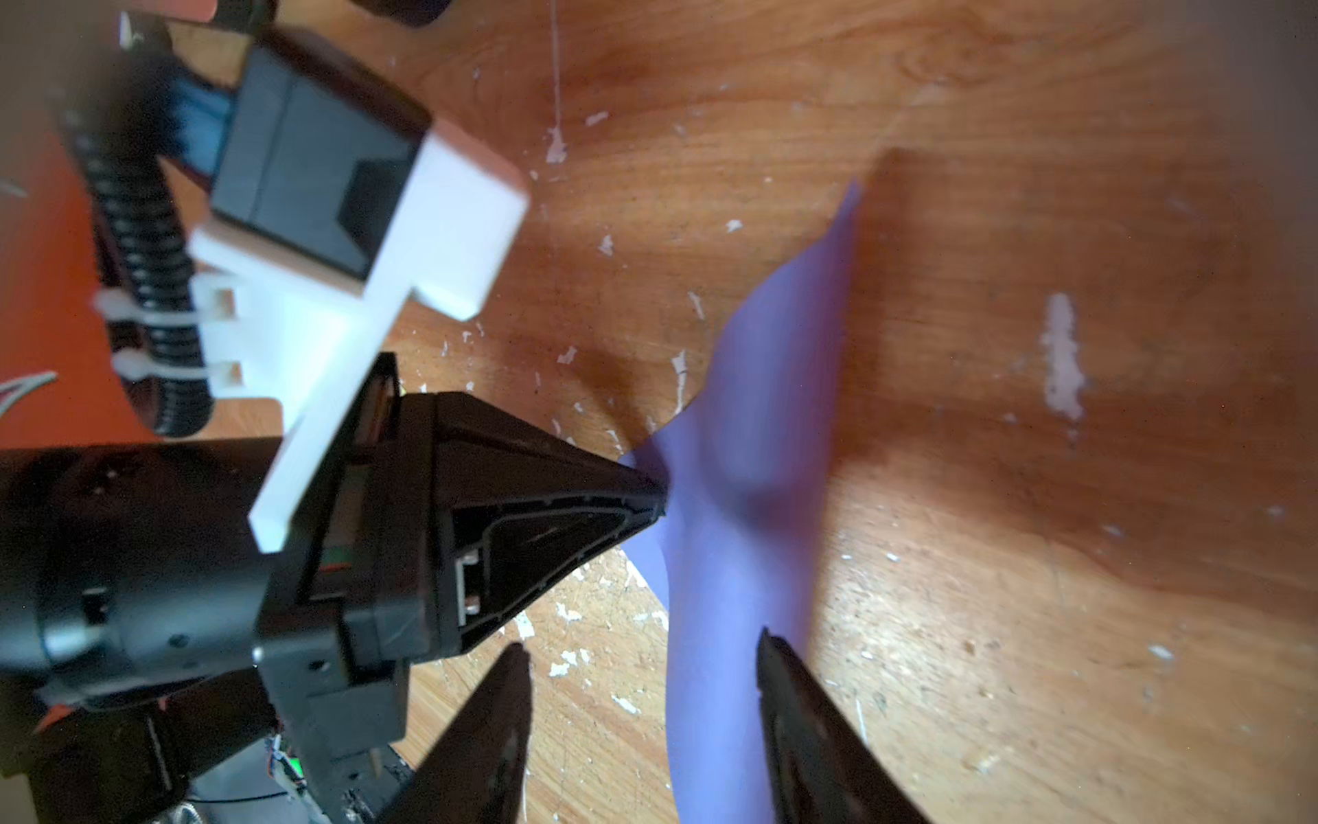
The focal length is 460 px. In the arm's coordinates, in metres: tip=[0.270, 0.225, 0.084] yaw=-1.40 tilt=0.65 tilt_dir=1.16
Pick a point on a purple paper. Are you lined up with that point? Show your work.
Purple paper: at (766, 499)
Going straight down, the gripper lands at: (745, 560)
Error right in the picture ≈ 0.005 m
Error up in the picture ≈ 0.018 m
Picture right, in the arm's axes = (cos(yaw), sin(yaw)) = (cos(-1.40), sin(-1.40)) = (0.170, -0.985)
Picture up, in the arm's axes = (-sin(yaw), cos(yaw)) = (0.985, 0.170)
Move = error right × picture right + error up × picture up = 0.005 × (0.170, -0.985) + 0.018 × (0.985, 0.170) = (0.019, -0.002) m
Goal = tip + move = (0.270, 0.225) + (0.019, -0.002) = (0.289, 0.223) m
Length of the move = √(0.019² + (-0.002)²) = 0.019 m
Lined up (within 0.02 m)? 0.019 < 0.02, so yes
